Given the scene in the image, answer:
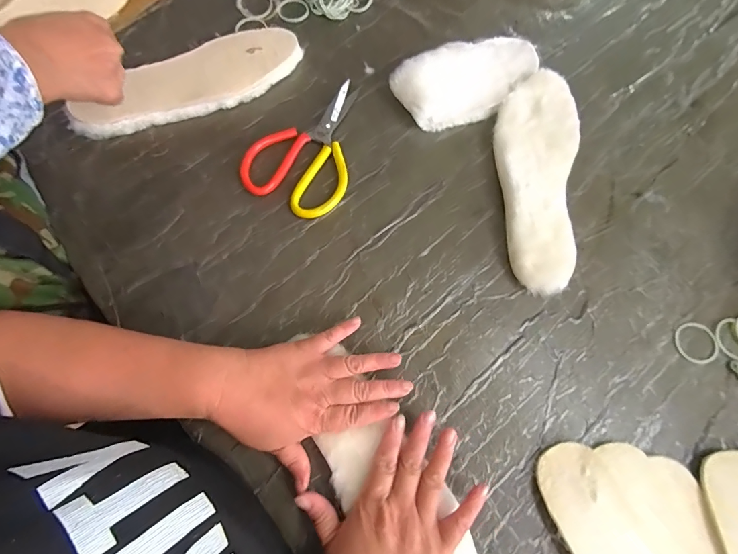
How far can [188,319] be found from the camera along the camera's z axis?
0.392 m

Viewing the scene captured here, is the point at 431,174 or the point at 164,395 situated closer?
the point at 164,395

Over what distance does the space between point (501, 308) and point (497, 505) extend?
7.25 inches

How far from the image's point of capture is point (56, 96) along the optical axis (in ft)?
1.052

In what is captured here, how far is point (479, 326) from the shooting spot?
0.392m

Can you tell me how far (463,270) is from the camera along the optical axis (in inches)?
16.20

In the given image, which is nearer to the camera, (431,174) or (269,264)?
(269,264)

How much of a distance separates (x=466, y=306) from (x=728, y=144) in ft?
1.268

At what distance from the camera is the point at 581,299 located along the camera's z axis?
40.2 centimetres

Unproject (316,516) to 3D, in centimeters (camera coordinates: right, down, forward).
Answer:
(-4.4, 19.8, 31.2)

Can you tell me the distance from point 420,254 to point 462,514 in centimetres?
24.5

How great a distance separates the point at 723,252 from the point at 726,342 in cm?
10.2

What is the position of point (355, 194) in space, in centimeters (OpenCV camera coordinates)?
(-1.5, -9.6, 43.9)

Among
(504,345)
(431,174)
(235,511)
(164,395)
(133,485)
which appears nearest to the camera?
(133,485)

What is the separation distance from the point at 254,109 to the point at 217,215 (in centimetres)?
15.5

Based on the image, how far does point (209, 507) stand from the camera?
24.0cm

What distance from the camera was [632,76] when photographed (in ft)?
1.601

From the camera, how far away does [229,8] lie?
507 millimetres

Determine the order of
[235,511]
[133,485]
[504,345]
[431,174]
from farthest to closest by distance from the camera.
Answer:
[431,174] > [504,345] > [235,511] > [133,485]

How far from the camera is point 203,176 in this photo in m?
0.441

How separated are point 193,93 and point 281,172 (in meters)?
0.146

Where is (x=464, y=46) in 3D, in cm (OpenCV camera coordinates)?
(11.4, -27.6, 45.1)

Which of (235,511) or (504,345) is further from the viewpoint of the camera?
(504,345)
